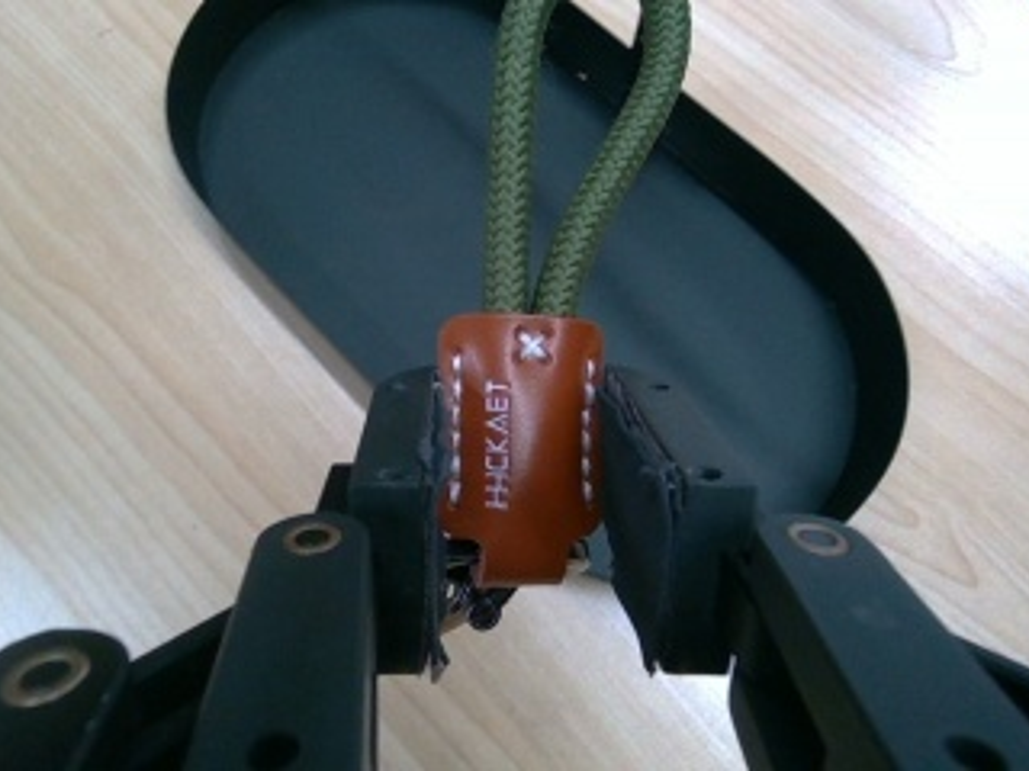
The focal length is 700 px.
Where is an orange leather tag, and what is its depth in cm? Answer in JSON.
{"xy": [522, 361], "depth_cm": 9.8}
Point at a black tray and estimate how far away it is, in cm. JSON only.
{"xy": [329, 91], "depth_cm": 29.2}
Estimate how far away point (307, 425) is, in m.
0.25
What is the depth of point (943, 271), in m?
0.26
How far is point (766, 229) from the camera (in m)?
0.26
